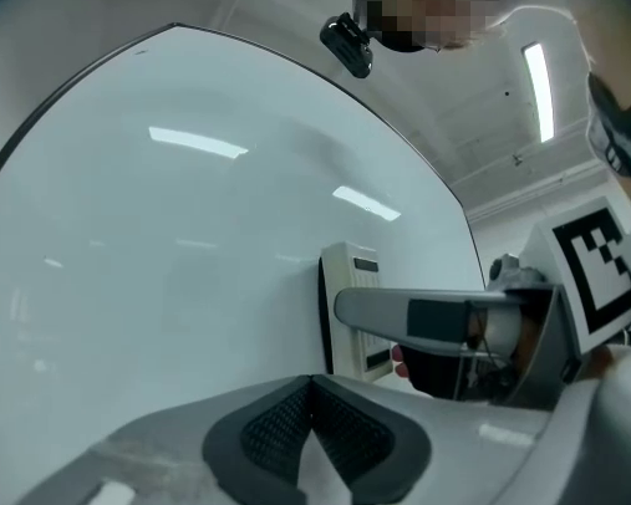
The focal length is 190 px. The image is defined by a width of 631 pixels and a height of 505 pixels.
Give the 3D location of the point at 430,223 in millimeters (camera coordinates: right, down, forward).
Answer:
(289, -79, 444)

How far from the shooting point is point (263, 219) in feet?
0.603

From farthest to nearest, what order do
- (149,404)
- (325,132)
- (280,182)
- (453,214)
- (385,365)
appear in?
(453,214), (325,132), (280,182), (385,365), (149,404)

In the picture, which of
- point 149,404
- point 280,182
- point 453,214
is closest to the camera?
point 149,404

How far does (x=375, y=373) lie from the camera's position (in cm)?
14.4

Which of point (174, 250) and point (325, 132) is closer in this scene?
point (174, 250)

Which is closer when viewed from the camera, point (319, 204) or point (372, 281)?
point (372, 281)

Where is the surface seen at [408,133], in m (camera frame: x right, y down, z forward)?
(1.352, -1.738, 2.419)

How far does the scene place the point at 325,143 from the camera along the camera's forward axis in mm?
291

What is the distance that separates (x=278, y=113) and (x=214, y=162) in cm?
15.1

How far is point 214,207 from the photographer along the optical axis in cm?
15.8

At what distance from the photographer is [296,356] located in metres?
0.157

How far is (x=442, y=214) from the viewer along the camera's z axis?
0.535 meters

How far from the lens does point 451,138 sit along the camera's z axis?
2239 millimetres

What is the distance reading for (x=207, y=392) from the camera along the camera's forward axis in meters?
0.106

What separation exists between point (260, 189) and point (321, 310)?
0.143 m

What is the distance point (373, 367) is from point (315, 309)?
79 mm

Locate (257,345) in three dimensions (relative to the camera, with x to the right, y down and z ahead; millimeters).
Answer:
(-49, 78, 141)

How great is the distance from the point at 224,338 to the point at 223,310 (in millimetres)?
23

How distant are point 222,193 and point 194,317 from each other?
116 mm

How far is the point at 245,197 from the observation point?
18.0cm

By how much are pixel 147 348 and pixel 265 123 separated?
0.939ft

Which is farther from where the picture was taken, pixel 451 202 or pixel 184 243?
pixel 451 202
